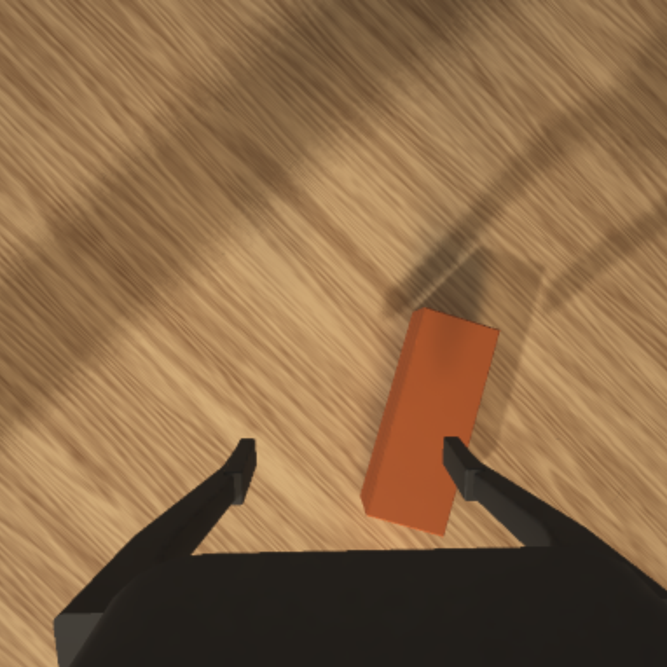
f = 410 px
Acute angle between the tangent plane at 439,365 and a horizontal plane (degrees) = 0
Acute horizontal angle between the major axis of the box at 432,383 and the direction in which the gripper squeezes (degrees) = 73
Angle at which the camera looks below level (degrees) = 86
